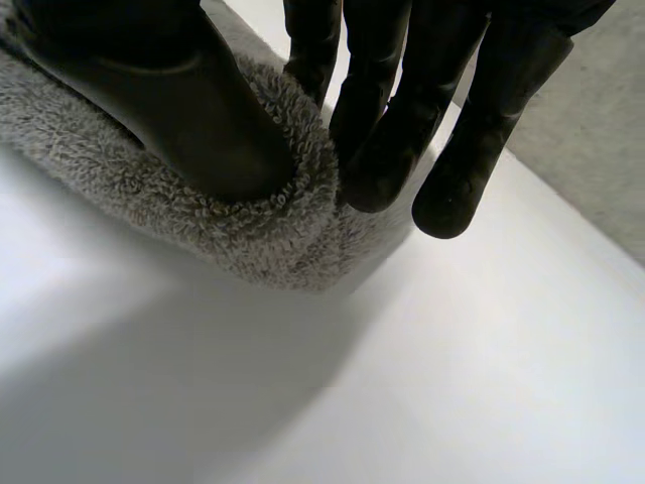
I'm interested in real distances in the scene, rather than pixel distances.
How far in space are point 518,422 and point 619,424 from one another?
0.325 ft

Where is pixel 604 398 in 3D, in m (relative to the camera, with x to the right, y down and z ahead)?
(0.186, 0.104, 0.256)

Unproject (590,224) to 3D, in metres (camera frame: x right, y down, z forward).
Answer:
(0.391, -0.021, 0.567)

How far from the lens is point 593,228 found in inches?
22.07

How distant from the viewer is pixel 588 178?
56.1 cm

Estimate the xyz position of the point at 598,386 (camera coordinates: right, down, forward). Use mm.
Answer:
(186, 98, 262)

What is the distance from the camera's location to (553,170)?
22.94 inches

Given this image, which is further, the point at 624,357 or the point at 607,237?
the point at 607,237

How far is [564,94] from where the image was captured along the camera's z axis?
548 millimetres

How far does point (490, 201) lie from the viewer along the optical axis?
0.431 meters

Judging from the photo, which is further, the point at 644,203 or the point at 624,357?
the point at 644,203

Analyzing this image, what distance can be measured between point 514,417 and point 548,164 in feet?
1.620

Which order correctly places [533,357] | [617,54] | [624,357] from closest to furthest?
[533,357] → [624,357] → [617,54]

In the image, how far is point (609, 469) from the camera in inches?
8.34

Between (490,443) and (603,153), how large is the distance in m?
0.522

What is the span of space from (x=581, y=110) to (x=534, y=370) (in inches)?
18.20

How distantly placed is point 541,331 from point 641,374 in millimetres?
116

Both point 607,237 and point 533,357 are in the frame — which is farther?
point 607,237

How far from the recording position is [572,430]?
21.9 cm

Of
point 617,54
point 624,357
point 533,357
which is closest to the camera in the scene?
point 533,357

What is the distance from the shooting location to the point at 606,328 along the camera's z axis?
33.3 cm

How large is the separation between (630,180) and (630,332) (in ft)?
0.925

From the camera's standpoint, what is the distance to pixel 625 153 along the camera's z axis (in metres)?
0.529
